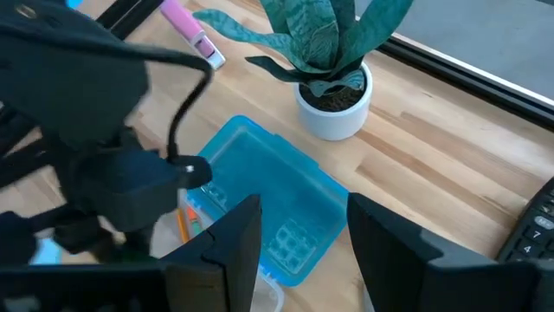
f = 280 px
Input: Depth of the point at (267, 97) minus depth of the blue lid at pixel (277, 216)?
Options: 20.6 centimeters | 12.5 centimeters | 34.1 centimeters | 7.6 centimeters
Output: 7.6 centimeters
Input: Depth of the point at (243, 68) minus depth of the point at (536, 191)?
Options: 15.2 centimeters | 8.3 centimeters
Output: 15.2 centimeters
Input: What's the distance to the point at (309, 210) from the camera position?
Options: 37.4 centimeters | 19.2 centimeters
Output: 37.4 centimeters
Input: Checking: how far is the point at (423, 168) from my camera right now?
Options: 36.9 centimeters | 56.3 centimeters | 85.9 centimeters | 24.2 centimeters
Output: 36.9 centimeters
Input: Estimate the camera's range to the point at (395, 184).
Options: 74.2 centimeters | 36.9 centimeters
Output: 36.9 centimeters
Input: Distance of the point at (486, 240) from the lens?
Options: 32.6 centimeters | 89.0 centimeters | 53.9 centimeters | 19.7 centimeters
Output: 32.6 centimeters
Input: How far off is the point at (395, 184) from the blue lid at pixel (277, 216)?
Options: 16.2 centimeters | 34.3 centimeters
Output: 16.2 centimeters
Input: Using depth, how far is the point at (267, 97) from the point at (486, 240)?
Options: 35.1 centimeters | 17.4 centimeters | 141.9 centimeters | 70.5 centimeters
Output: 35.1 centimeters
